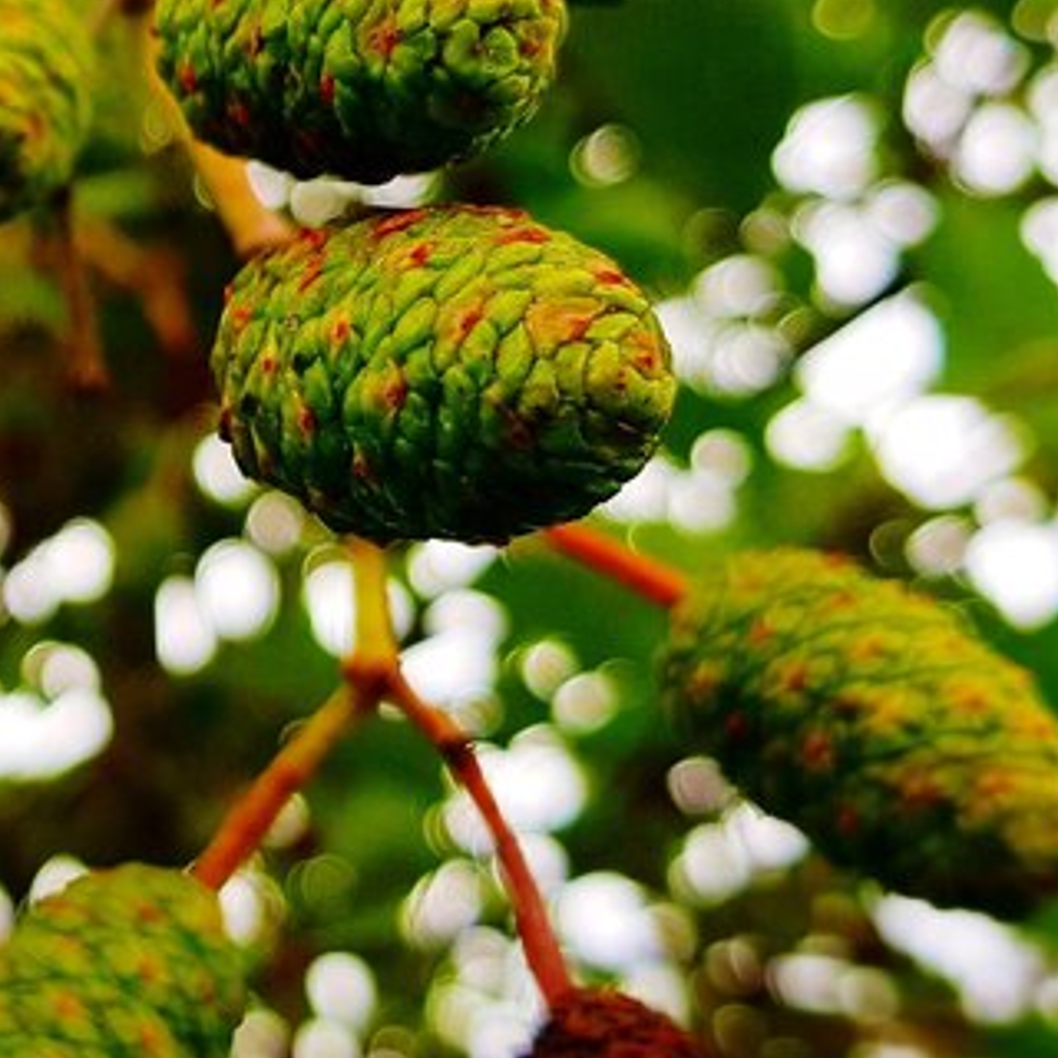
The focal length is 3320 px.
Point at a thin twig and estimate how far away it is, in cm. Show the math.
Position in the image: (497, 831)
Edge pixels: (398, 666), (567, 993)
Span in the image = √((567 - 398)² + (993 - 666)²) = 368 px
Actual span ≈ 1.6 cm
Depth = focal length × actual span / span in the image = 3320 × 1.6 / 368 = 14.4 cm
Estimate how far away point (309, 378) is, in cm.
12.9
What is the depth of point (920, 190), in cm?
28.2
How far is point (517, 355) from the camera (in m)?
0.123
